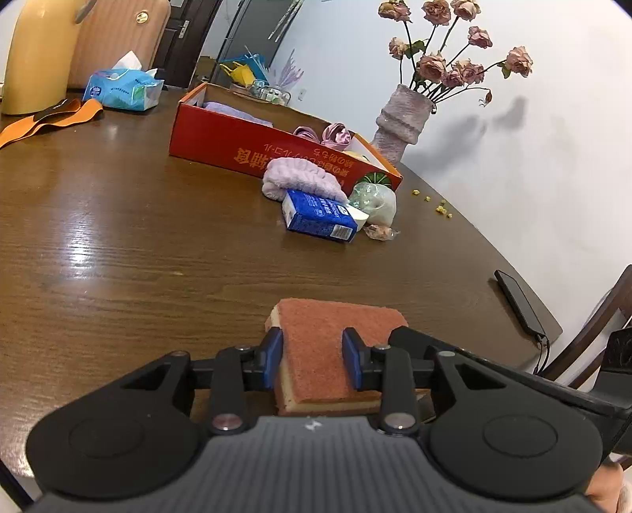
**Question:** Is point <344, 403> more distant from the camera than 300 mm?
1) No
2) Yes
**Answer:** 1

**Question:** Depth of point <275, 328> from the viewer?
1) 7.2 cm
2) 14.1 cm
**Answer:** 2

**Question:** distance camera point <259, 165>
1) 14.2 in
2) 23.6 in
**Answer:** 1

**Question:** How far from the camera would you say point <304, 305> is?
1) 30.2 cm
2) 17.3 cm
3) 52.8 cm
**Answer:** 2

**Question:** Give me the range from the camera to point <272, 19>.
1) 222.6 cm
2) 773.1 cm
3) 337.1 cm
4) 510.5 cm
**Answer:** 1

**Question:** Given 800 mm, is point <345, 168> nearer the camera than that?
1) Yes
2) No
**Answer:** 1

